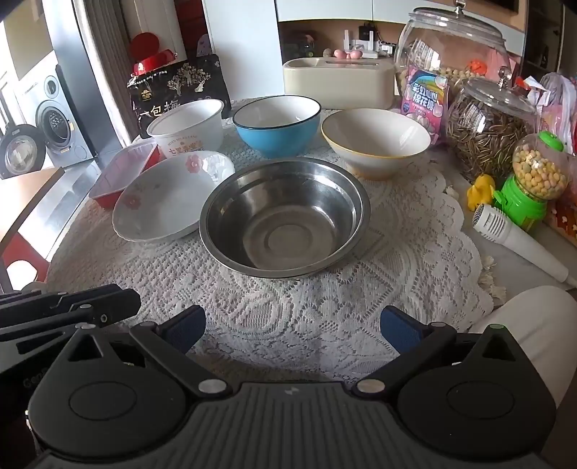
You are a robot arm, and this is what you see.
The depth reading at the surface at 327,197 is 28.5 centimeters.
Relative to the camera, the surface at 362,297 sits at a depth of 20.7 centimeters.
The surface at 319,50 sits 152.7 centimeters from the camera.
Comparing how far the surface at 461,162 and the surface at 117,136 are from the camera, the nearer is the surface at 461,162.
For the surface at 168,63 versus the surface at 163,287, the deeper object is the surface at 168,63.
